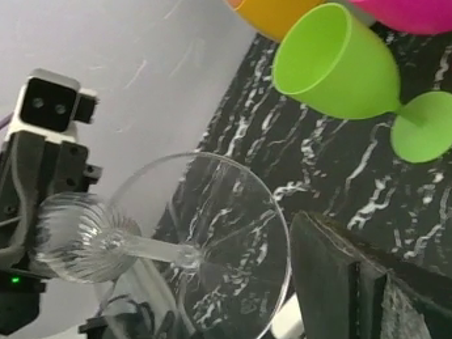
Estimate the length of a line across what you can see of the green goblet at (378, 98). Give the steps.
True span ≈ 18.3 cm
Edges: (288, 32), (446, 149)
Apparent span = √((446 - 288)² + (149 - 32)²) = 197 px
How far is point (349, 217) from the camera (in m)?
0.538
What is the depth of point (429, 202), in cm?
46.5
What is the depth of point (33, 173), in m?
0.362
